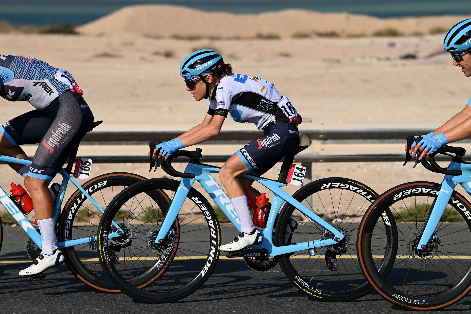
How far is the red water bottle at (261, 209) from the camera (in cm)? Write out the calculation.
Edges: (264, 192), (258, 227)
Real size: about 27.7 cm
Apparent size = sqrt((264 - 258)^2 + (227 - 192)^2) = 36 px
Focal length: about 1140 px
Distance from the camera = focal length * real size / apparent size = 1140 * 27.7 / 36 = 877.2 cm
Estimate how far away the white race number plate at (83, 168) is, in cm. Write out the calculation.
Edges: (85, 158), (80, 178)
Real size: about 17.5 cm
Apparent size = sqrt((85 - 80)^2 + (178 - 158)^2) = 21 px
Distance from the camera = focal length * real size / apparent size = 1140 * 17.5 / 21 = 950.0 cm
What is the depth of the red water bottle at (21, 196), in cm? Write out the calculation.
Edges: (10, 183), (32, 209)
Real size: about 28.5 cm
Apparent size = sqrt((32 - 10)^2 + (209 - 183)^2) = 34 px
Distance from the camera = focal length * real size / apparent size = 1140 * 28.5 / 34 = 955.6 cm
